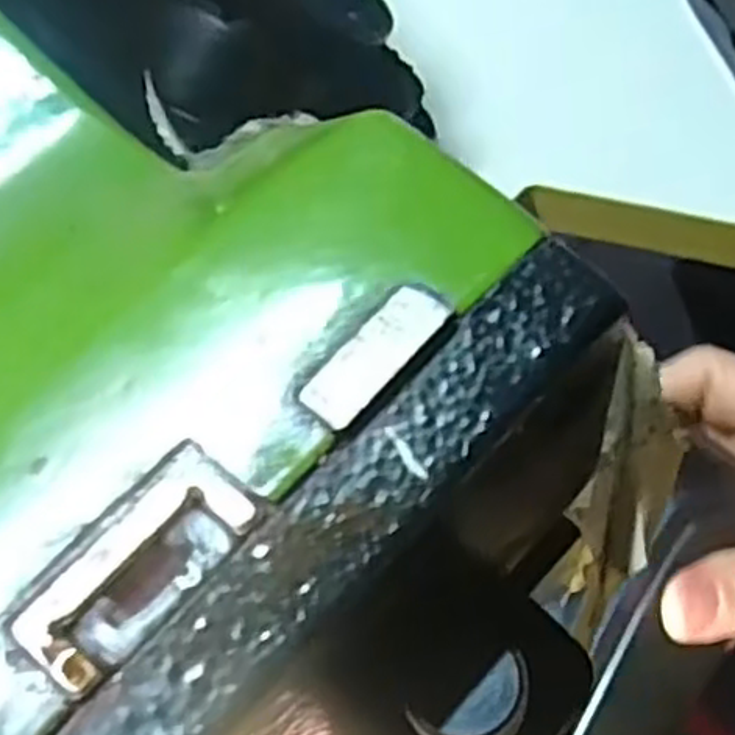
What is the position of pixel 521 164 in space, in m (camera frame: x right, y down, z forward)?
(0.085, -0.107, 0.553)

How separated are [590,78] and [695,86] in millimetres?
58

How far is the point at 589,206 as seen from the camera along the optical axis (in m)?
0.54

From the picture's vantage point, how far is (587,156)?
55.5cm

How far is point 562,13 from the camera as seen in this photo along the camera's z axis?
1.964 feet

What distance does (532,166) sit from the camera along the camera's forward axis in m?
0.55

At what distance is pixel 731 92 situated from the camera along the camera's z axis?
0.56 m

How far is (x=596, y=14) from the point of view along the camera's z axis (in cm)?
59.5

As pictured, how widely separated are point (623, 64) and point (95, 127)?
48.5cm

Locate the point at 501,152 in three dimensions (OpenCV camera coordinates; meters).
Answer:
(0.074, -0.113, 0.555)

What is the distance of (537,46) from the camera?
0.59 meters

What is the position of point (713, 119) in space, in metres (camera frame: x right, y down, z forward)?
(0.190, -0.133, 0.552)

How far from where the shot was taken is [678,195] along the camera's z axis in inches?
21.01

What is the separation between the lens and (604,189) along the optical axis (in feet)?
1.79
